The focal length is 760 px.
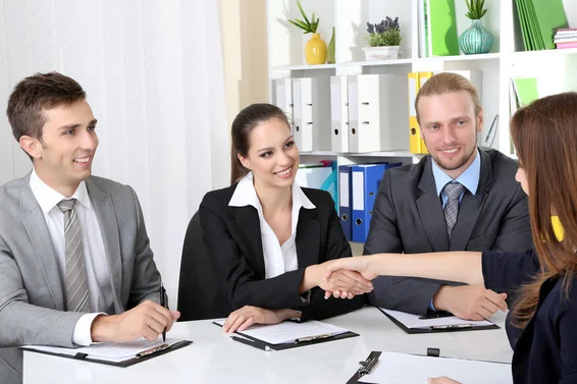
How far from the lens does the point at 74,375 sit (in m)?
1.73

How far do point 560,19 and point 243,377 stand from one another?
2410mm

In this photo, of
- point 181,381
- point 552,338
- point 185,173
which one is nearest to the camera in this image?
point 552,338

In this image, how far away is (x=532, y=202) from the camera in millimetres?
1414

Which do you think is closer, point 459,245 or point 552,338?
point 552,338

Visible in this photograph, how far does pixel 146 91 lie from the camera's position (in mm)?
3805

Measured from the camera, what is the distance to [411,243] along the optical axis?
2556 mm

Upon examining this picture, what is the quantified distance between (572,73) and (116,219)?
2207 millimetres

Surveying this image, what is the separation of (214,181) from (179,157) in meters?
0.28

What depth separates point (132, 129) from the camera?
3.75 metres

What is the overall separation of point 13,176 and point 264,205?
4.22 ft

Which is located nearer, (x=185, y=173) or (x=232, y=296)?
(x=232, y=296)

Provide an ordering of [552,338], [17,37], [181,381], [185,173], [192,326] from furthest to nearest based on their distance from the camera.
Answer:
[185,173] > [17,37] > [192,326] > [181,381] > [552,338]

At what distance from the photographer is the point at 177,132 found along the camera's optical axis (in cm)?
390

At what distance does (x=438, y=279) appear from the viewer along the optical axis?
2.18 metres

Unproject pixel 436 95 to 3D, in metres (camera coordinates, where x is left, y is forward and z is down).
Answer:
(-0.51, 2.63, -0.33)

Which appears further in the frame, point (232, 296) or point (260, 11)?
point (260, 11)

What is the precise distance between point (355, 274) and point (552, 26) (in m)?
1.78

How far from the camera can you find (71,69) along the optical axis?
3.51 meters

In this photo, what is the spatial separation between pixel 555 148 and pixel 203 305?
1.51 metres

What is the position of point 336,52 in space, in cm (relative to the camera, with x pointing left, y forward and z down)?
(-25, 400, -73)

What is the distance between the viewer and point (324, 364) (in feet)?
5.83

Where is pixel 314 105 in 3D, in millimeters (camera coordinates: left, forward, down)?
(-138, 4046, -459)
